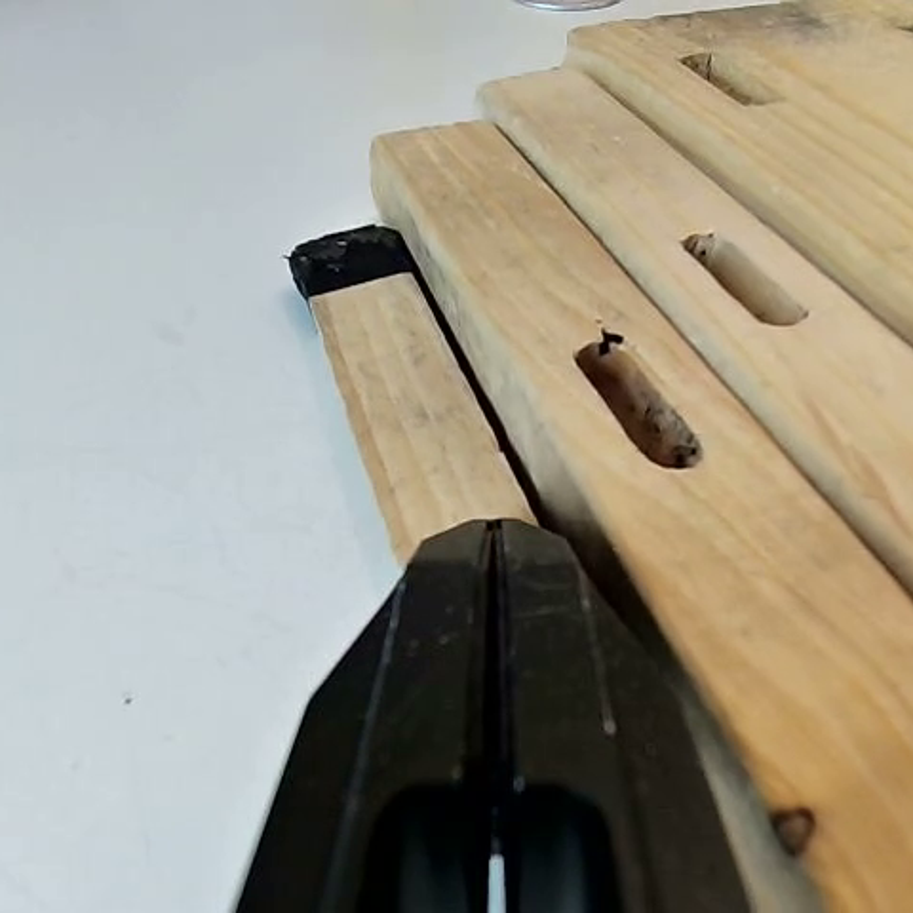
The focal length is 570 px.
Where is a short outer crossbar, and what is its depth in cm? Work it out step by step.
Position in the image: (407, 400)
Endpoints: (344, 409), (464, 364)
Size in the image = √((464 − 344)² + (409 − 364)²) = 128 px
True size ≈ 2.6 cm
Distance from the camera = focal length × true size ÷ size in the image = 570 × 2.6 ÷ 128 = 11.6 cm
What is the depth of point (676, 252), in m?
0.12
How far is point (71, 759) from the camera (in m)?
0.09
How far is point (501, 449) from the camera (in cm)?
11.2
